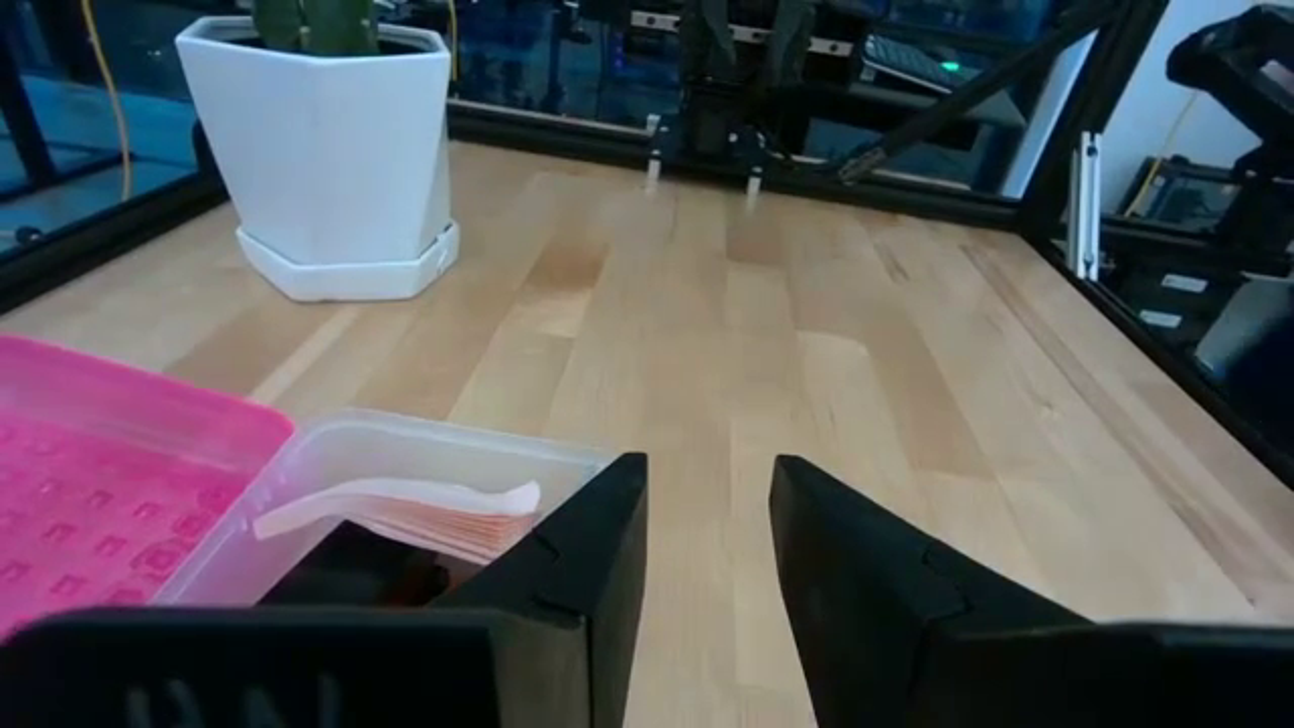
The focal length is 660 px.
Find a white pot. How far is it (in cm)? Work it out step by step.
Position in the image: (326, 124)
Edges: (216, 161), (444, 151)
Size in pixels = √((444 - 216)² + (161 - 151)²) = 228 px
Physical size ≈ 12.2 cm
Depth = focal length × physical size / size in pixels = 660 × 12.2 / 228 = 35.3 cm
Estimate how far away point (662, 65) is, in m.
0.515
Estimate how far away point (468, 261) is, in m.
0.462
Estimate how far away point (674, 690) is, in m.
0.216
